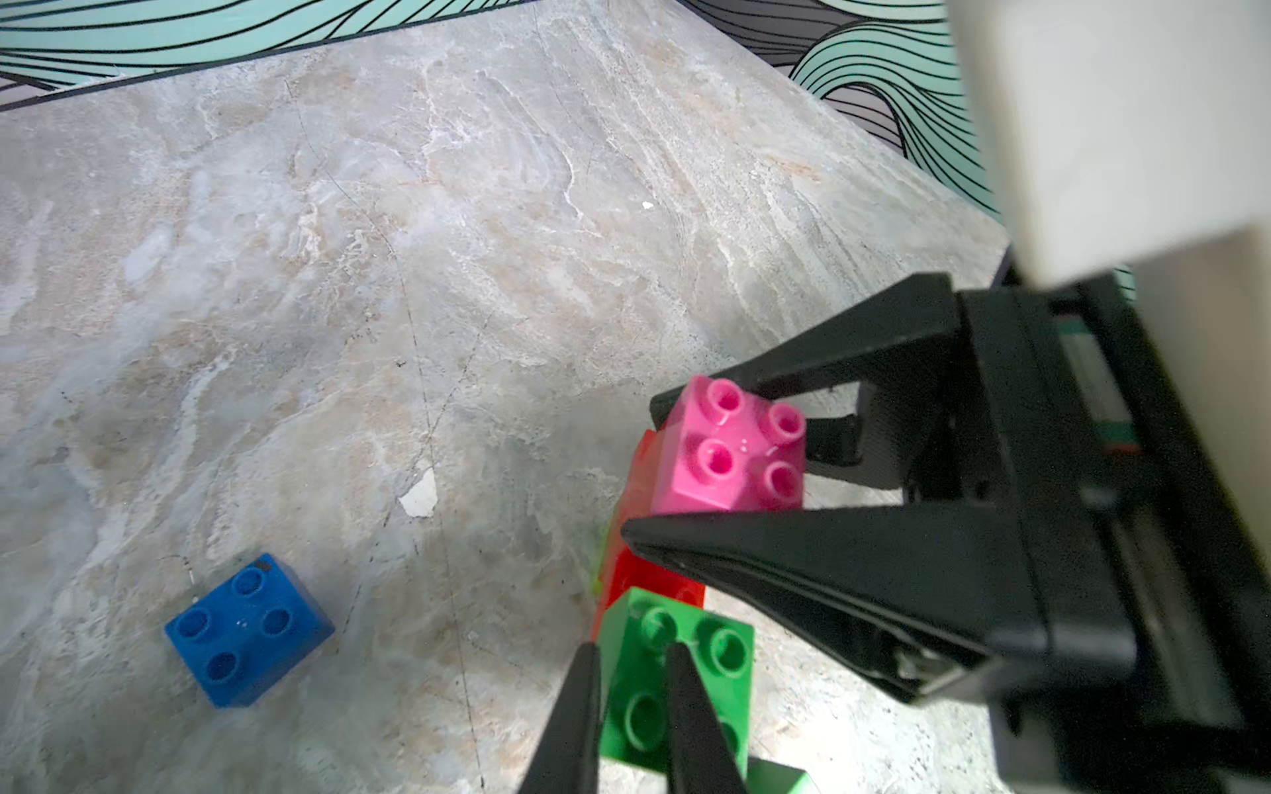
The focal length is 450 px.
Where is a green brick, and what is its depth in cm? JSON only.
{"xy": [651, 621], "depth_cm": 9.4}
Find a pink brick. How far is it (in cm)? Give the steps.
Position in the image: (735, 437)
Edge pixels: (726, 511), (735, 384)
Apparent size = √((735 - 726)² + (511 - 384)²) = 127 px
Actual size ≈ 2.7 cm
Depth = focal length × actual size / apparent size = 450 × 2.7 / 127 = 9.6 cm
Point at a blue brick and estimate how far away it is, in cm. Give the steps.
Position in the image: (245, 635)
Edge pixels: (216, 587), (282, 676)
Apparent size = √((282 - 216)² + (676 - 587)²) = 111 px
Actual size ≈ 3.5 cm
Depth = focal length × actual size / apparent size = 450 × 3.5 / 111 = 14.2 cm
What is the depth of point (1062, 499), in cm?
6.7
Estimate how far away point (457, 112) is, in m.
0.321
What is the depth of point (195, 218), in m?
0.233
